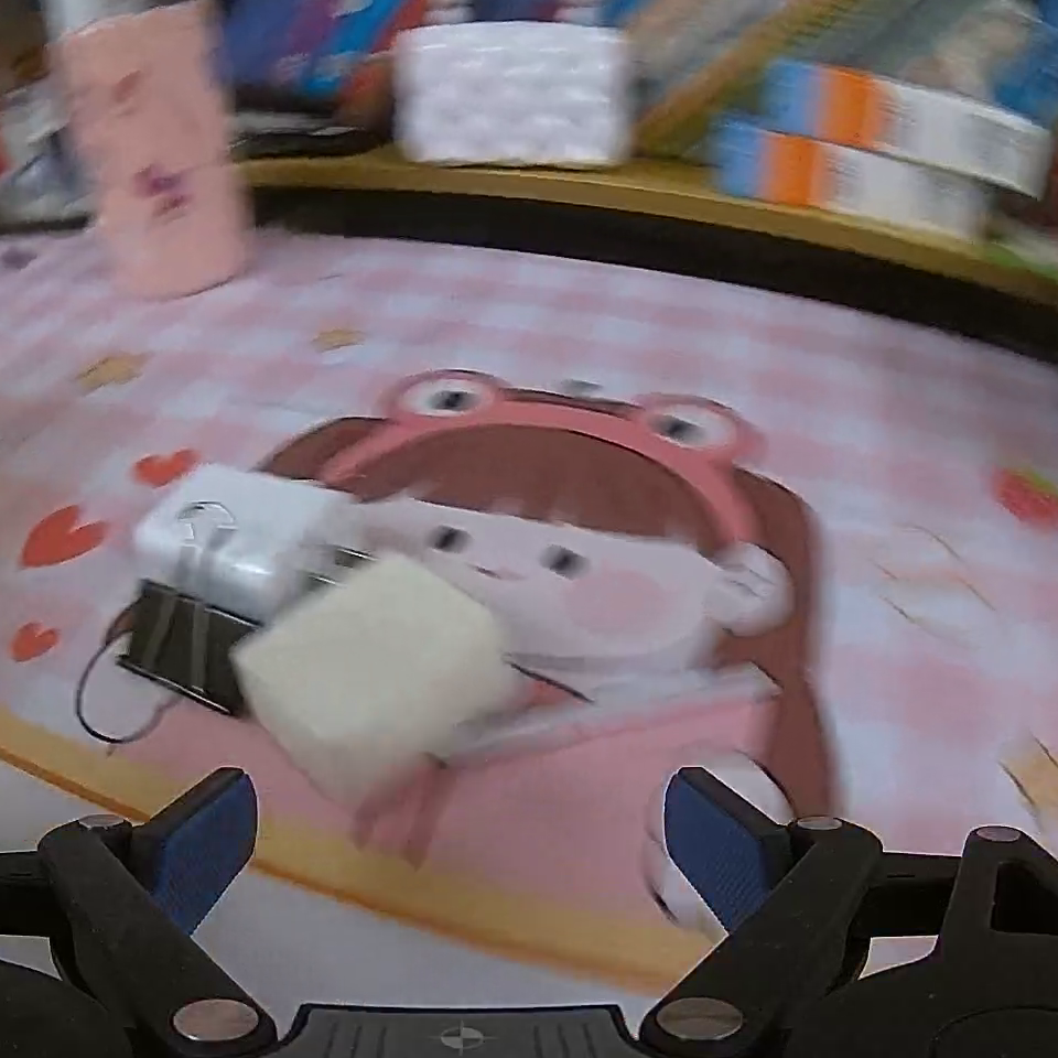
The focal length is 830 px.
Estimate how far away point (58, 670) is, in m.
0.222
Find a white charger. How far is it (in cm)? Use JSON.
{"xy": [238, 542], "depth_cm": 21.2}
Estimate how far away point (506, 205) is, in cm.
44.4
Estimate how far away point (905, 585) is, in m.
0.229
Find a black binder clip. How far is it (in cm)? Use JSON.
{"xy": [183, 652], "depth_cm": 20.9}
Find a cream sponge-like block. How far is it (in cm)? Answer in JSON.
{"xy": [376, 675], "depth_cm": 17.9}
